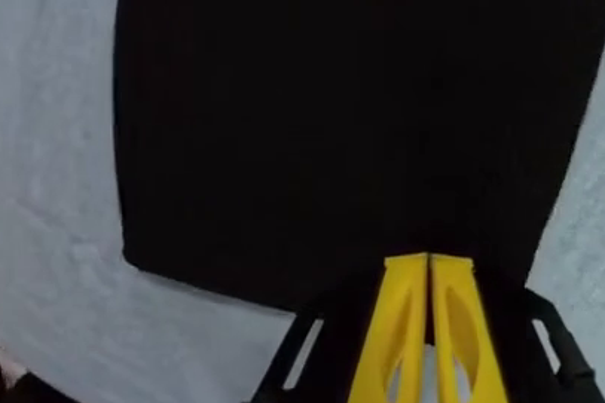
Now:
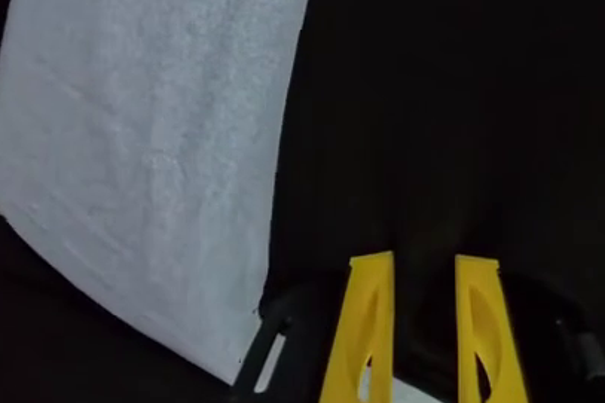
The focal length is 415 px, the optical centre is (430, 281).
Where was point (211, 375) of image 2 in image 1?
out of view
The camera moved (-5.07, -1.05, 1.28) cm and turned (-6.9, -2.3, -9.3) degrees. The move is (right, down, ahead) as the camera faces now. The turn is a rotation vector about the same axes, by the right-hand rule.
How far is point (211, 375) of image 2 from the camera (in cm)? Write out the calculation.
Same point in image 1: out of view, so can't triangulate
Depth by eye ≈ 31.4 cm
